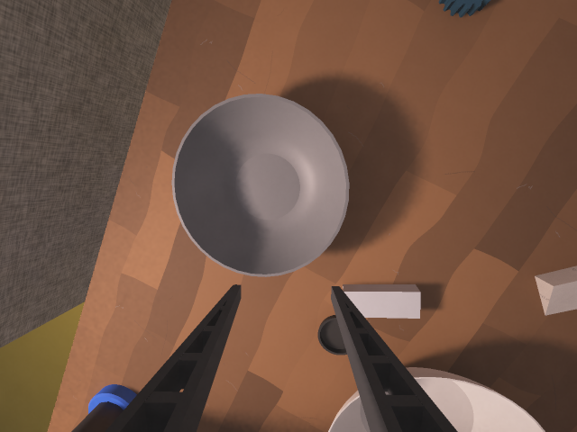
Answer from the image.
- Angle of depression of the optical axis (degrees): 76
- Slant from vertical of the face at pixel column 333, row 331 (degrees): 90
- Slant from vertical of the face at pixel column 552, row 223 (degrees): 90
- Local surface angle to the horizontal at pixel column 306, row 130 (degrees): 55
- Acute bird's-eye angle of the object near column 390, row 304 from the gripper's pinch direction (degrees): 5
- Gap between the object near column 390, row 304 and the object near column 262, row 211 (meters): 0.068
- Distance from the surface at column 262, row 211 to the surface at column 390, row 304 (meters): 0.188
